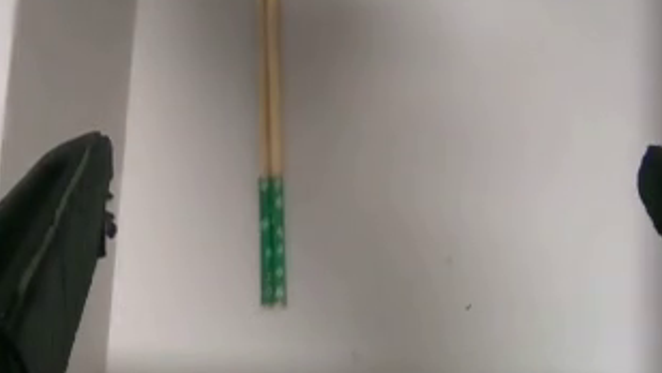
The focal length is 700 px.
What's the range from the camera to point (581, 163)? Use centimeters. Round it.

38

What's the camera depth reading for point (412, 228)? Use centimeters. Round it.

39

Where along the depth axis is point (420, 127), counting from the camera? Use centimeters. Round it.

39

From the camera, how far is point (465, 69)? Use centimeters. Round it.

38

I need the actual distance from point (465, 69) to point (598, 155), not the on-screen one. Use centimeters. Round it.

9

please estimate depth for point (568, 352)
Use centimeters. Round it.

38

